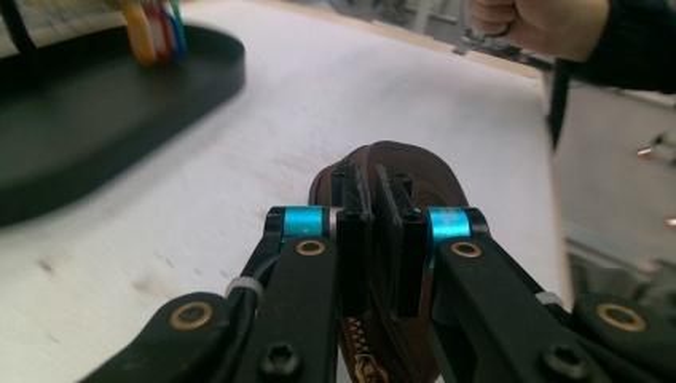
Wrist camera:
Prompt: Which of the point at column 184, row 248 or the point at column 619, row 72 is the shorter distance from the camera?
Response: Between the point at column 184, row 248 and the point at column 619, row 72, the lens is nearest to the point at column 184, row 248.

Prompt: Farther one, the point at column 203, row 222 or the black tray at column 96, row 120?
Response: Between the black tray at column 96, row 120 and the point at column 203, row 222, the one that lies farther from the camera is the black tray at column 96, row 120.

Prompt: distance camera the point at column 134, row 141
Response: In camera coordinates, the point at column 134, row 141 has a depth of 229 mm.

